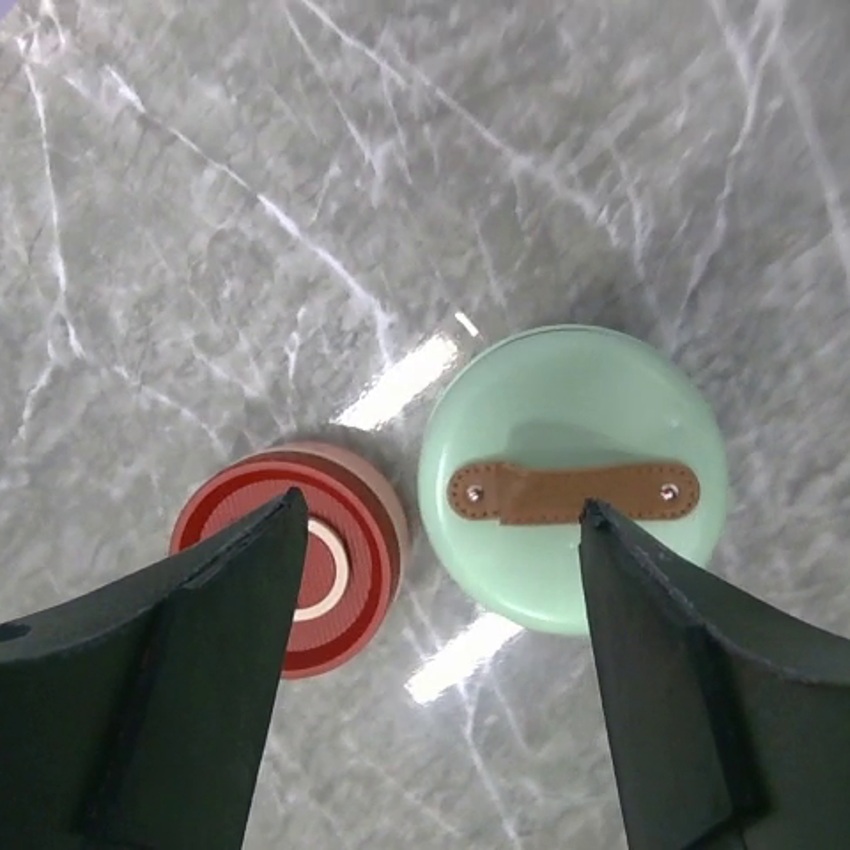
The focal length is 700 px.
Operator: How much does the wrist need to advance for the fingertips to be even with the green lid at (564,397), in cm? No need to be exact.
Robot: That'd be 7 cm.
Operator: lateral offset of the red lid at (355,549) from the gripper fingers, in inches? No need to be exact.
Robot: Should be 2 in left.
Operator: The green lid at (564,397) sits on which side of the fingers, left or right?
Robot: Right, judging by the image.
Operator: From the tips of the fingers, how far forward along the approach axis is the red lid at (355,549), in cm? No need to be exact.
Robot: I'd say 9 cm.
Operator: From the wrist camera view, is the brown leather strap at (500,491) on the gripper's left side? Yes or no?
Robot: no
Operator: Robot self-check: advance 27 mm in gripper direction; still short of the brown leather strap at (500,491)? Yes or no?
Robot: yes
